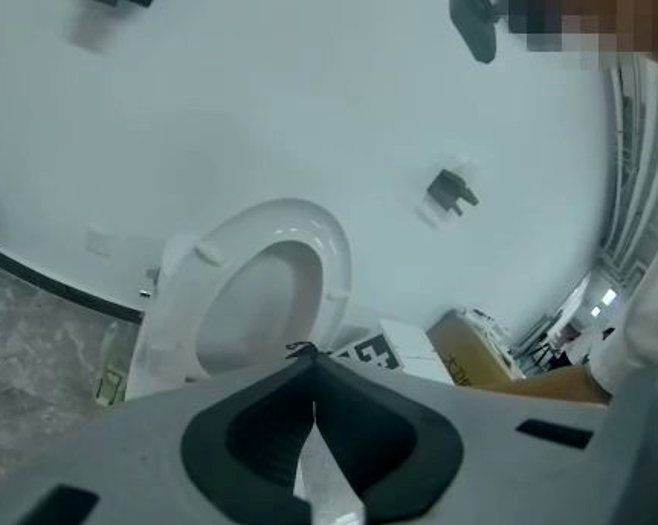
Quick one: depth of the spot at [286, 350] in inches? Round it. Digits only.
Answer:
20
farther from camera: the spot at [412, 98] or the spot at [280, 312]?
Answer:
spot at [412, 98]
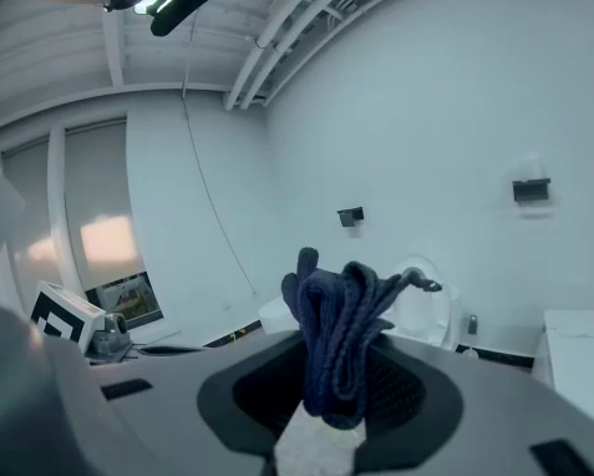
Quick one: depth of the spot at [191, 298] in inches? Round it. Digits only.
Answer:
70
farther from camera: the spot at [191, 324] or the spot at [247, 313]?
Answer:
spot at [247, 313]
